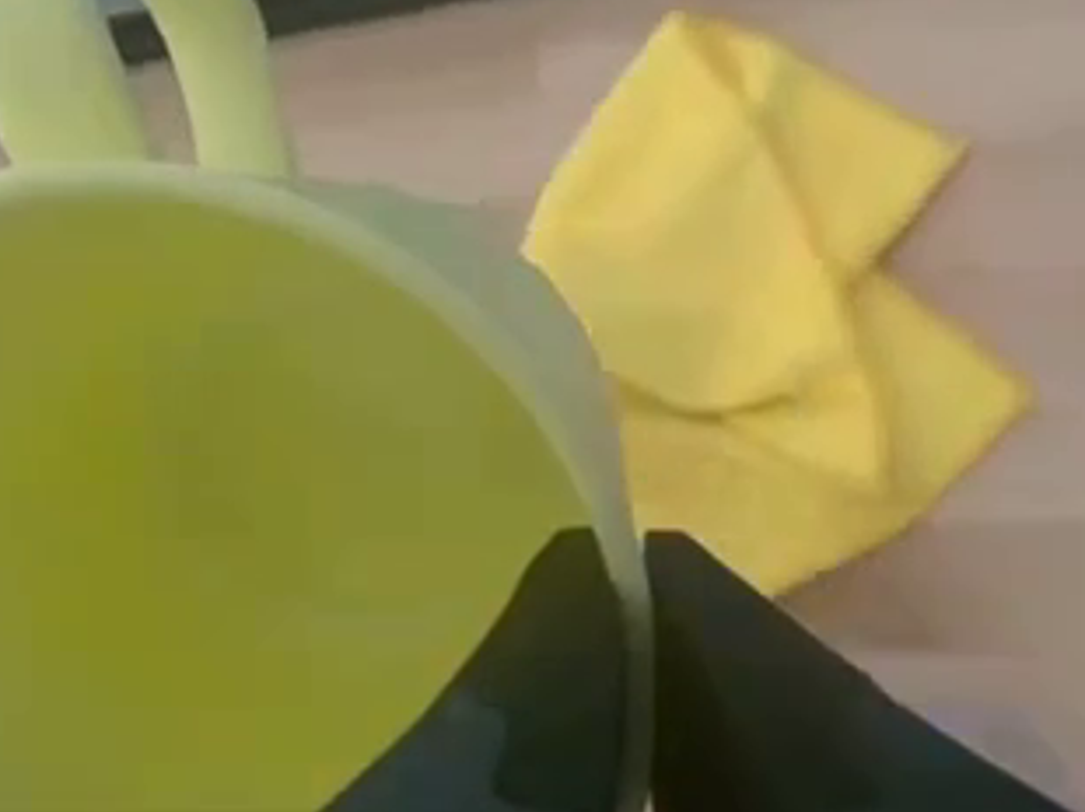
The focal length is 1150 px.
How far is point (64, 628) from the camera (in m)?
0.136
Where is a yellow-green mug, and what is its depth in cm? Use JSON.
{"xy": [222, 540], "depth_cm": 14.9}
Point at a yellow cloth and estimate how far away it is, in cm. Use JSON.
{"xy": [820, 404], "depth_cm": 42.2}
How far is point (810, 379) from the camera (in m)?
0.424
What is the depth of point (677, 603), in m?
0.088
